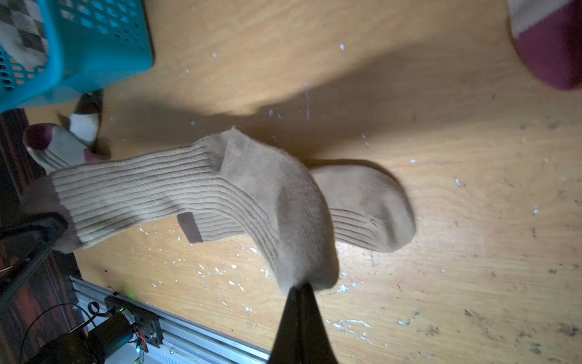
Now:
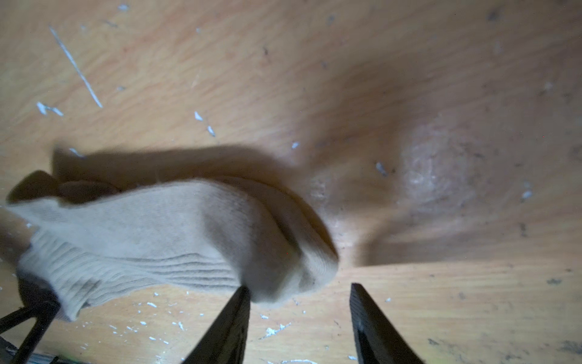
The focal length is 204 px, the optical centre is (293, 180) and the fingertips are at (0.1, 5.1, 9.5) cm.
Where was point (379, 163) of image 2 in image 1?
[457, 179]
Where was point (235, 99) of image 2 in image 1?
[389, 133]
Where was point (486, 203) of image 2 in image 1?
[513, 212]
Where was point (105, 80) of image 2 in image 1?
[319, 109]
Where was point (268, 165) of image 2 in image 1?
[394, 168]
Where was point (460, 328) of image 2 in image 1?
[489, 302]
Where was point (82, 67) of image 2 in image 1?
[311, 101]
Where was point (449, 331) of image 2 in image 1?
[481, 304]
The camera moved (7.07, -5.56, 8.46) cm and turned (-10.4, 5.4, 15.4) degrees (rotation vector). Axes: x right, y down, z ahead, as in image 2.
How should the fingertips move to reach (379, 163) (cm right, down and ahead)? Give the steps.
Same point in image 1: (457, 179)
Lens distortion: small
Without the rotation = (457, 179) rotated by (10.4, -5.4, -15.4) degrees = (422, 103)
Disparity in y = 103 - 163 = -60 px
Pixels from centre = 103 - 180 = -77 px
Depth = (focal length * move down - pixels from centre * move ahead) / disparity = (204 * (-5.56) - (-77) * 8.46) / (-60) = (-1134.24 - (-651.42)) / (-60) = -482.82 / (-60) = 8.0 cm
Right of the camera = (x - centre x) * depth / focal length = (379 - 293) * 8.0 / 204 = 3.4 cm
Down from the camera = (y - centre y) * depth / focal length = (163 - 180) * 8.0 / 204 = -0.7 cm
From the fingertips = (right, down, depth) - fingertips = (3.4, -0.7, 8.0) - (0.1, 5.1, 9.5) = (3.3, -5.8, -1.5) cm
If I closed now, would that point be between the fingertips? no
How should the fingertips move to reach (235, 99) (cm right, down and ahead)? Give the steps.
Same point in image 1: (389, 133)
Lens distortion: small
Without the rotation = (389, 133) rotated by (10.4, -5.4, -15.4) degrees = (351, 72)
Disparity in x = 351 - 235 = 116 px
Pixels from centre = 351 - 293 = 58 px
Depth = (focal length * move right - pixels from centre * move ahead) / disparity = (204 * 7.07 - 58 * 8.46) / 116 = (1442.28 - 490.68) / 116 = 951.6 / 116 = 8.2 cm
Right of the camera: about -2.3 cm
Down from the camera: about -3.0 cm
From the fingertips = (right, down, depth) - fingertips = (-2.3, -3.0, 8.2) - (0.1, 5.1, 9.5) = (-2.4, -8.1, -1.3) cm
If I closed now, would that point be between the fingertips? no
